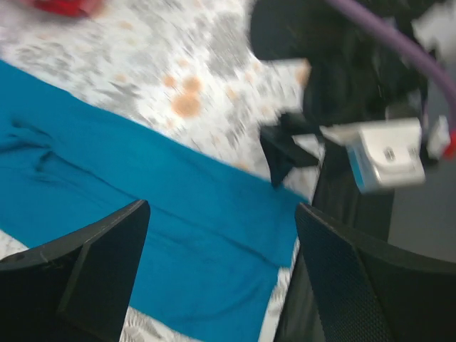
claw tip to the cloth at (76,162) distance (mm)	329
